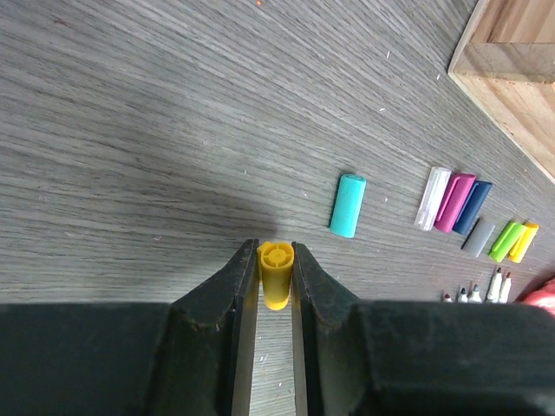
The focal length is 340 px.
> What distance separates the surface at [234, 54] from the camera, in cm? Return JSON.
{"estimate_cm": 11.6}
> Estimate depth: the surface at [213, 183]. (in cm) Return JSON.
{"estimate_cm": 13.1}
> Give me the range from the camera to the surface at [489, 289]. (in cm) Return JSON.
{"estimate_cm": 35.5}
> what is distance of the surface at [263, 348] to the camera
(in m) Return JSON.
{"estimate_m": 0.188}
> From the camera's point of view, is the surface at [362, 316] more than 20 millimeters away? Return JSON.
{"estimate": true}
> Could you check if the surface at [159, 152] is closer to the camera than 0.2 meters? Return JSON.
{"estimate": true}
